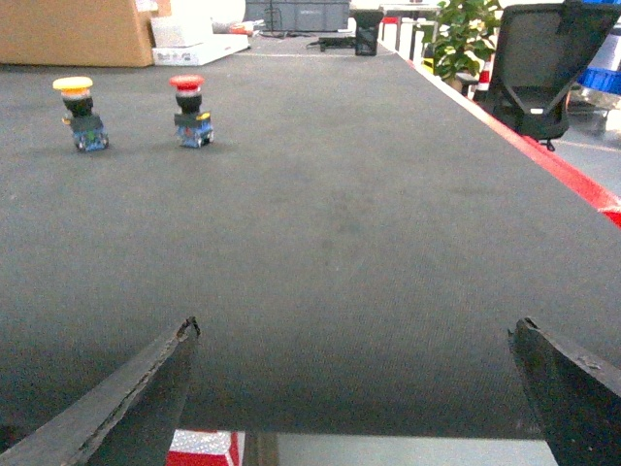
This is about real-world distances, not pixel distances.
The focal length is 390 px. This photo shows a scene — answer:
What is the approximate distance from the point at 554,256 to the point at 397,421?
0.172 m

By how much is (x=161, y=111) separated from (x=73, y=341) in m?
0.524

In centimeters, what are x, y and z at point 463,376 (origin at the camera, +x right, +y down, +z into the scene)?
(7.8, 7.3, 20.9)

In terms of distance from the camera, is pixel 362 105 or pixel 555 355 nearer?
pixel 555 355

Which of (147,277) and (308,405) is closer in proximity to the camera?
(308,405)

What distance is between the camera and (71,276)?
0.260m

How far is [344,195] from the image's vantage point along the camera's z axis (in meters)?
0.364

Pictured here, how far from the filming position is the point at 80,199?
0.353 m

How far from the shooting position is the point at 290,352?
0.712ft

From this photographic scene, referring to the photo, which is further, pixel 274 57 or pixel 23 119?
pixel 274 57

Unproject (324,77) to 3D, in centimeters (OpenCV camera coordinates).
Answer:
(1.8, -40.0, 95.0)

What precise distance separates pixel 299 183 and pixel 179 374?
1.018ft

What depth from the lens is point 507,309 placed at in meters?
0.239

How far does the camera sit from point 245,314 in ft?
0.769

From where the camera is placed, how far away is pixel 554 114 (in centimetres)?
198.7

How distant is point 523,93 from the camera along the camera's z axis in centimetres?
195.6

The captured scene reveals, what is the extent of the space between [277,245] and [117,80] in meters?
0.839

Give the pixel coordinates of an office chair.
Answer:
(543,68)
